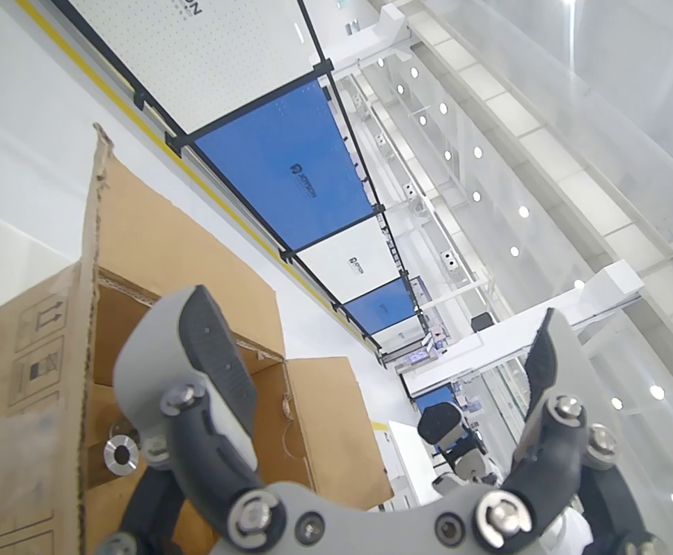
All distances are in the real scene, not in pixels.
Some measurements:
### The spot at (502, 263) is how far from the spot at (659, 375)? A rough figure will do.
335 cm

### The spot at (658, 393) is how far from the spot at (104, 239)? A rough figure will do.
673 cm

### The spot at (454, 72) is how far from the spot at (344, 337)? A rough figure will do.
526 cm

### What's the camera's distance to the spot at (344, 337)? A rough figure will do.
I'd estimate 457 cm.

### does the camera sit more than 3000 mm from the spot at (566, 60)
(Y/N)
Y

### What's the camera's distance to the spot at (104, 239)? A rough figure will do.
It's roughly 28 cm from the lens.

